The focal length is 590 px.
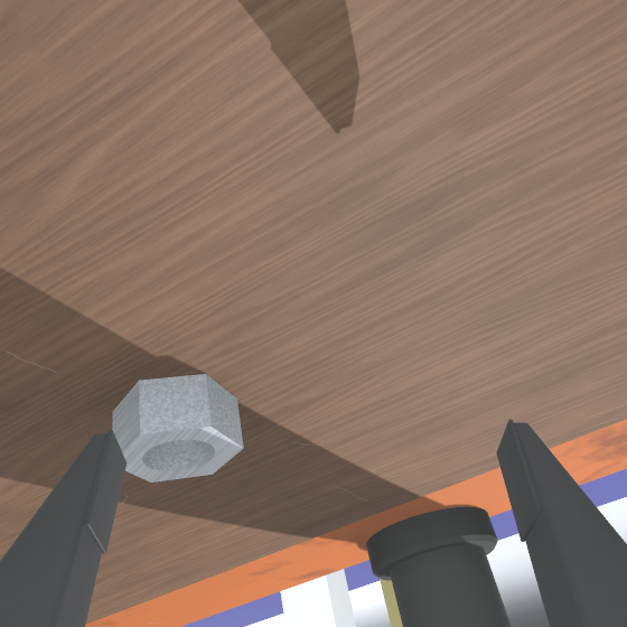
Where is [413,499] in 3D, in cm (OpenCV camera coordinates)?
(6.1, 11.3, 35.7)

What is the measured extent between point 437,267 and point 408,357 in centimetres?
5.1

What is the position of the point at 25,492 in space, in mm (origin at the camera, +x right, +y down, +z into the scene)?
(-121, 75, 249)

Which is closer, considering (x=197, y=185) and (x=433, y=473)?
(x=197, y=185)

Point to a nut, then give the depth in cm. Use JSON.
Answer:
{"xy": [177, 419], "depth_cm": 19.1}

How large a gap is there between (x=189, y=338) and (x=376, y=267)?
0.062 m

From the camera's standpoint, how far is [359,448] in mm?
280

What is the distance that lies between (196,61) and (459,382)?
0.568 feet

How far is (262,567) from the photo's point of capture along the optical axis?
0.416 meters

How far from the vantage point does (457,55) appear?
12.5 centimetres

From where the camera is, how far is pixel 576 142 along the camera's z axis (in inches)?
5.96

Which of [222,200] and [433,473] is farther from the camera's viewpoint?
[433,473]

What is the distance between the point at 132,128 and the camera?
4.88 inches

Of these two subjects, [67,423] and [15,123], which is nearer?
[15,123]

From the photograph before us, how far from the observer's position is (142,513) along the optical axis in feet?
0.957

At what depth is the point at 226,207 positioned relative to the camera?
146 mm

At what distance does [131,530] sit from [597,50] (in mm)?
291

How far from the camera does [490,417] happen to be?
0.920 ft
